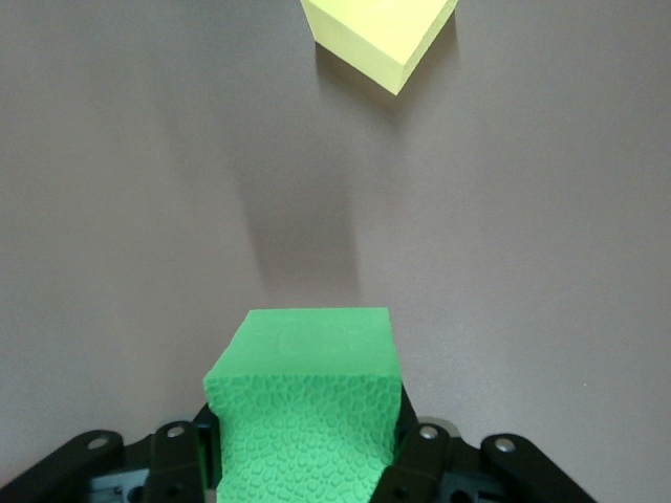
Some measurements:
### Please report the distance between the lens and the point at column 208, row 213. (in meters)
Roughly 0.274 meters.

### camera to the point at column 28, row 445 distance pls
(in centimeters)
Roughly 31.5 centimeters from the viewpoint.

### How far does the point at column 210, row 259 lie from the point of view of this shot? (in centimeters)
It's roughly 27.9 centimeters from the lens.

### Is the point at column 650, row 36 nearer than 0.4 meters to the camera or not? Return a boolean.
true

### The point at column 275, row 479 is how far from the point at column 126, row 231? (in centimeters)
My estimate is 22.2 centimeters.

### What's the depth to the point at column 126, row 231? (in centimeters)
I'd say 28.1 centimeters.

